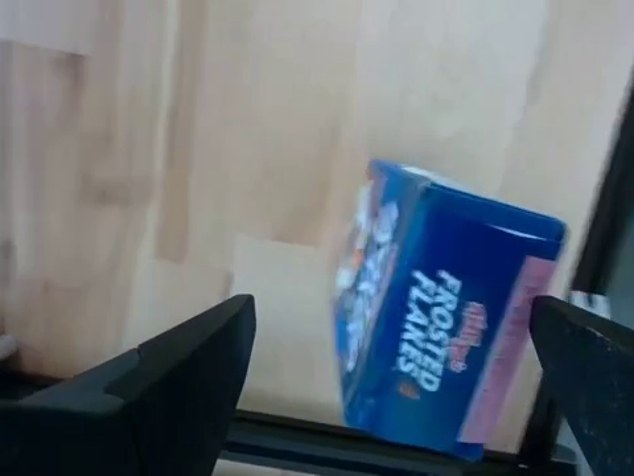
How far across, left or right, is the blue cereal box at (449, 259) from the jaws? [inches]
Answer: right: 0.5in
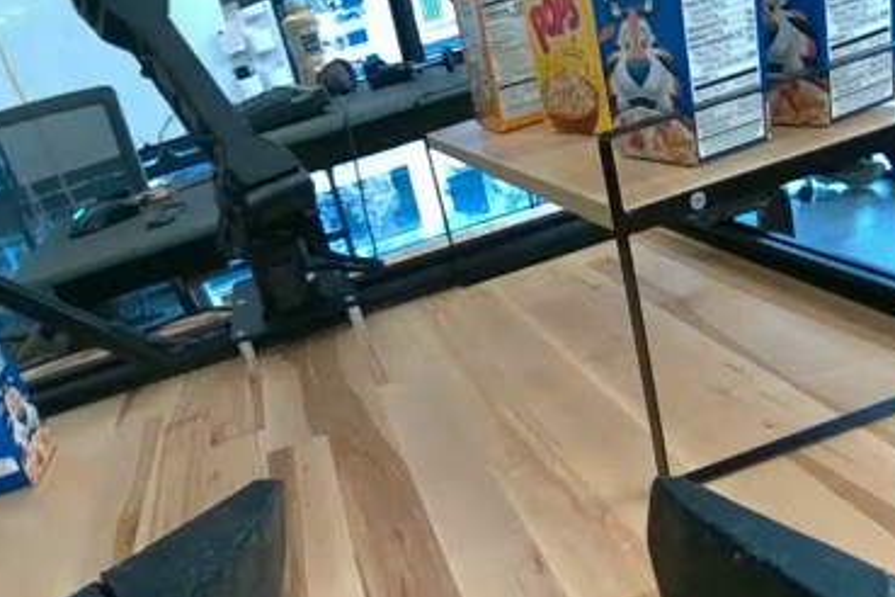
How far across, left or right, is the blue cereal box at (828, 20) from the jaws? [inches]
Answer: right: 7.0in
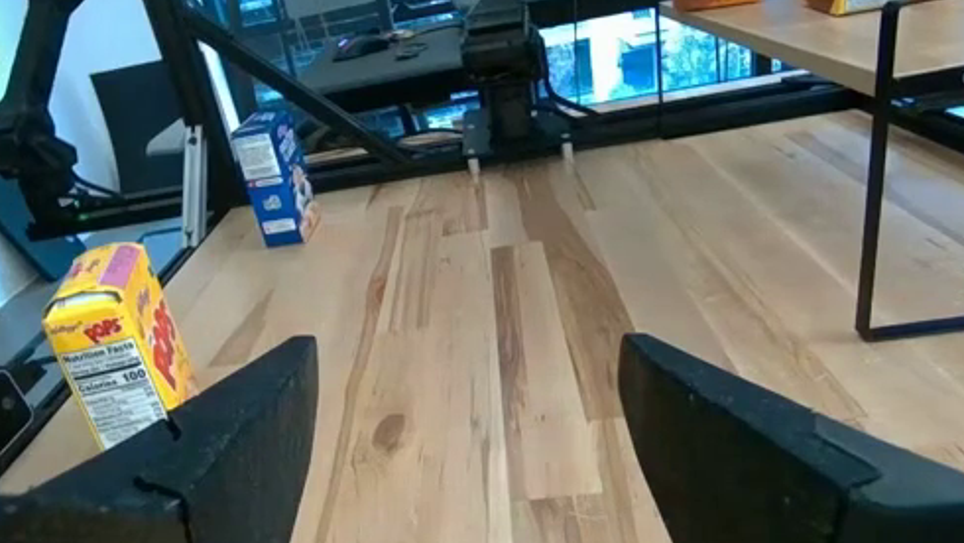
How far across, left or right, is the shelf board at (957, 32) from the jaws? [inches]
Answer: right: 11.0in
